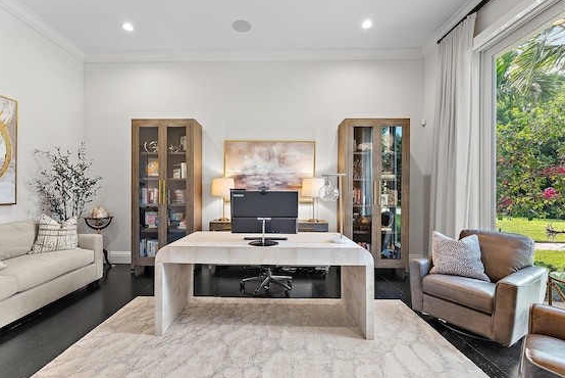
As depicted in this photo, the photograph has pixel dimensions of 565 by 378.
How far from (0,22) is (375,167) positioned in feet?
15.3

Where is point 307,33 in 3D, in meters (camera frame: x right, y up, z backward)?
(0.32, 2.06, -4.19)

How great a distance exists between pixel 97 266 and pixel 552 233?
15.3 ft

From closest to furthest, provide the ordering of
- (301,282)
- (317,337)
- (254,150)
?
1. (317,337)
2. (301,282)
3. (254,150)

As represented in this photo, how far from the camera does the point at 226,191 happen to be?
14.4ft

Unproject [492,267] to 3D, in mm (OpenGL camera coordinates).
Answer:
(1790, -670, -2701)

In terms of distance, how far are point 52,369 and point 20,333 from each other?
31.3 inches

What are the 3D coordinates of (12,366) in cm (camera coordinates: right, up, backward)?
(-172, -113, -188)

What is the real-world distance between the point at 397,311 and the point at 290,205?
1482 millimetres

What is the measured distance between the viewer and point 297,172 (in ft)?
15.3

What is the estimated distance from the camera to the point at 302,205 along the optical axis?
15.5 feet

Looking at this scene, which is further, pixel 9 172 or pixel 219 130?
pixel 219 130

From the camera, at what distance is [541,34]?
9.75ft

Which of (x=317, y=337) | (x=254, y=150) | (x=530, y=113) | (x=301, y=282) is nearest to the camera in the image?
(x=317, y=337)

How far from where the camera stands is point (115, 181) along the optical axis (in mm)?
4625

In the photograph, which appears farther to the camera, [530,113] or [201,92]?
[201,92]

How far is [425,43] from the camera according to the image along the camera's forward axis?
178 inches

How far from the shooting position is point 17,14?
348 centimetres

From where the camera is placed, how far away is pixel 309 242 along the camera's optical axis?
2.58 metres

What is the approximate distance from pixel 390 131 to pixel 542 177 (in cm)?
175

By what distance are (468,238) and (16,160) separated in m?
4.83

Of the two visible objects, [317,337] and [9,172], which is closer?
[317,337]

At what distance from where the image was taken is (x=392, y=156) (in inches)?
168
